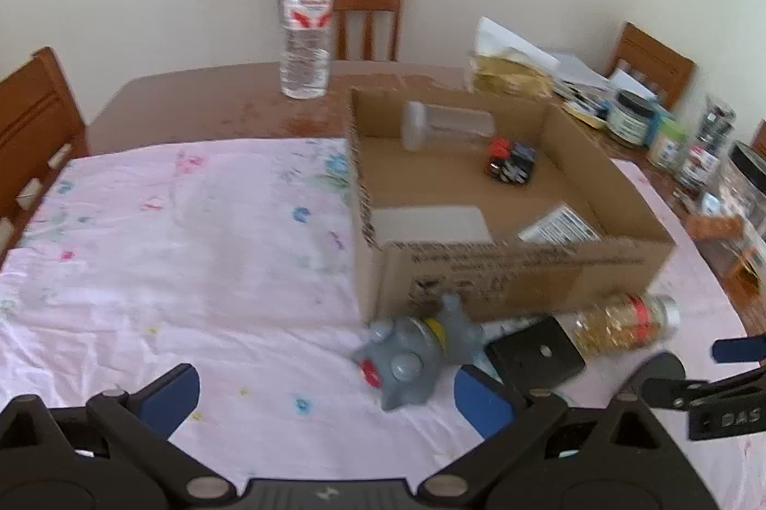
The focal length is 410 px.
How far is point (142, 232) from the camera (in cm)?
33.3
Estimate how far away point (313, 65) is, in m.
0.495
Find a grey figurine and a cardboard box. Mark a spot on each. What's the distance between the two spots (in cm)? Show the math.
Grey figurine: pixel (402, 359), depth ≈ 21.8 cm
Cardboard box: pixel (508, 276), depth ≈ 24.1 cm
Offset across the image ≈ 8.7 cm
Depth offset = 24.1 - 21.8 = 2.3 cm
Distance = √(offset across the image² + depth offset²) = √(8.7² + 2.3²) = 9.0 cm
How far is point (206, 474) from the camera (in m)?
0.064
